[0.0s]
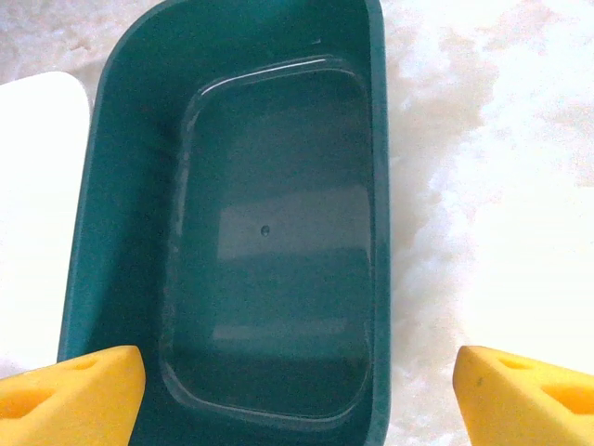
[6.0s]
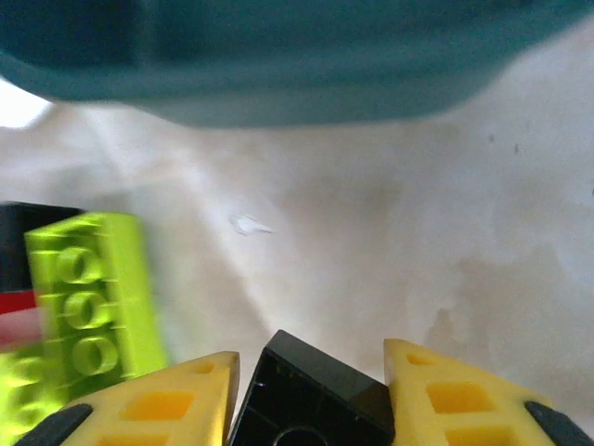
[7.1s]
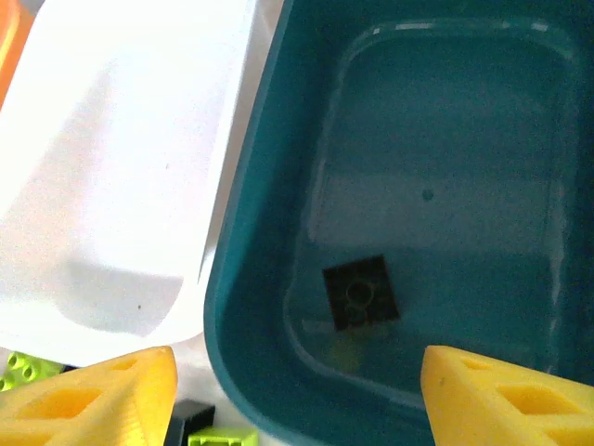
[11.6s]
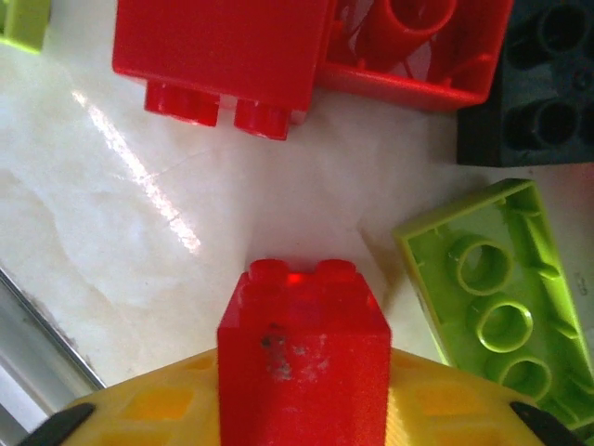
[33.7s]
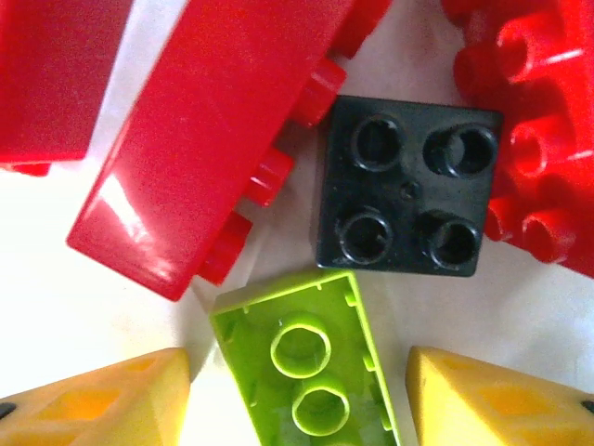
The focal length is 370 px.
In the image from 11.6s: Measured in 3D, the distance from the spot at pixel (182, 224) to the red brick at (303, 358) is 1.8 inches.
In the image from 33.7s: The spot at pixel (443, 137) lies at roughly 2.4 inches from the camera.
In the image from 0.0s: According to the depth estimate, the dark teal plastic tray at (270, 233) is 8.6 inches from the camera.
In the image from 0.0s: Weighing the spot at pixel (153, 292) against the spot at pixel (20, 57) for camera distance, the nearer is the spot at pixel (153, 292).
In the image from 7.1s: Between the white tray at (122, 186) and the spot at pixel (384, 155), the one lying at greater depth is the white tray at (122, 186).
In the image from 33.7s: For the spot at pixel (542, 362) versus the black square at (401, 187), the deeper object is the spot at pixel (542, 362).
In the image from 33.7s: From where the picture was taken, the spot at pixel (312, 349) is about 3.5 inches away.
